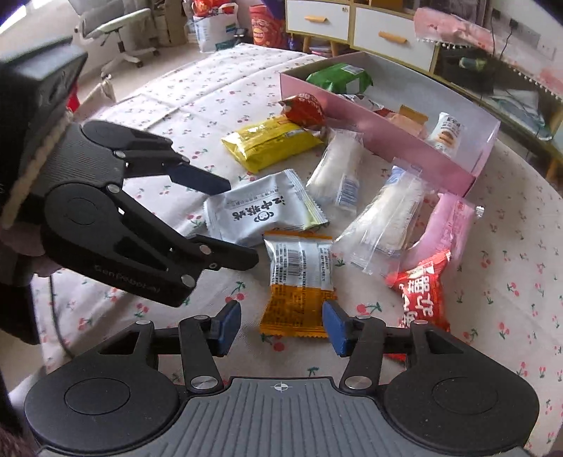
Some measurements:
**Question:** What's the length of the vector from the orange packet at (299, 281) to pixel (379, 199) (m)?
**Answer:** 0.097

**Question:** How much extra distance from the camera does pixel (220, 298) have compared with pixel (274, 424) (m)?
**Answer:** 0.130

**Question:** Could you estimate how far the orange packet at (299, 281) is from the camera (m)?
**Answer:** 0.164

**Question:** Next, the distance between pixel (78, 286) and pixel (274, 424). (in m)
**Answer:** 0.212

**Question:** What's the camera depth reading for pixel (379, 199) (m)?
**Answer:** 0.200

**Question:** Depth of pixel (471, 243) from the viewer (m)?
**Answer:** 0.193

